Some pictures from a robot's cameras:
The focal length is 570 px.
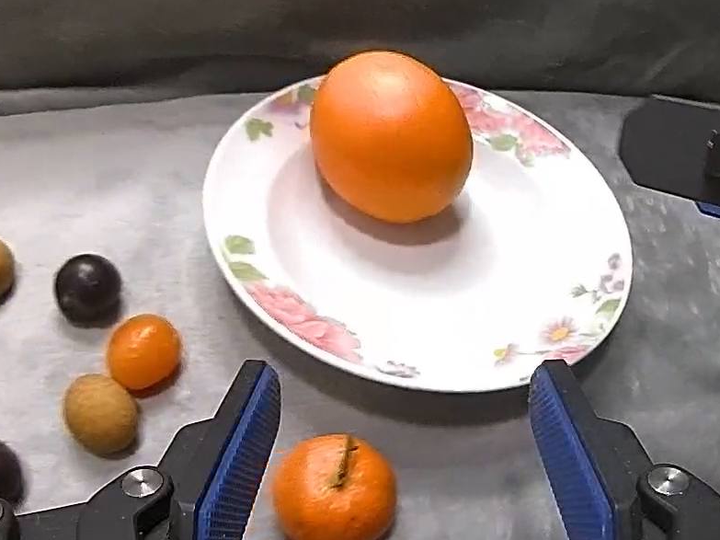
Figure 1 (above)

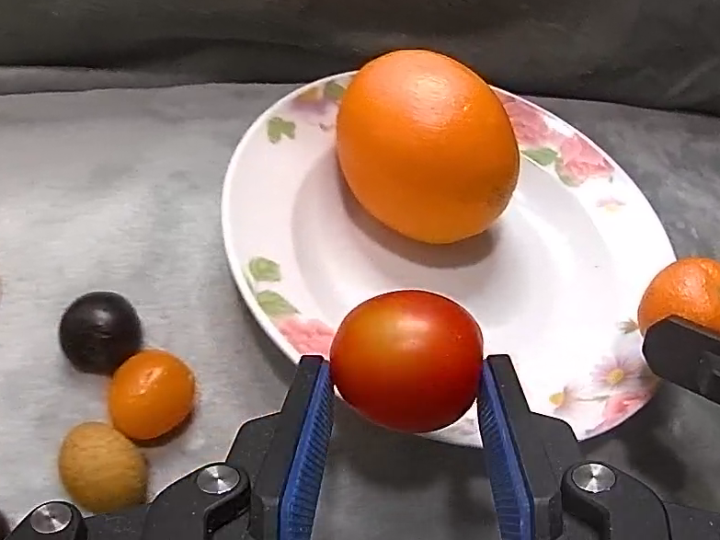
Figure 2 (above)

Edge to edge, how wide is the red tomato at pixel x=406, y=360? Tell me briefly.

Best guess: 3.2 cm.

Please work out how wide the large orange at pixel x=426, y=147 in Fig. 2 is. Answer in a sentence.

That'd be about 6.6 cm.

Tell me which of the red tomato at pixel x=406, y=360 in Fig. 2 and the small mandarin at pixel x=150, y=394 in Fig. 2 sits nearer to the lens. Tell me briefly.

the red tomato

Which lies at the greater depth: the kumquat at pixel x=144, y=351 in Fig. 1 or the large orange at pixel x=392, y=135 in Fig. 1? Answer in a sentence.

It's the large orange.

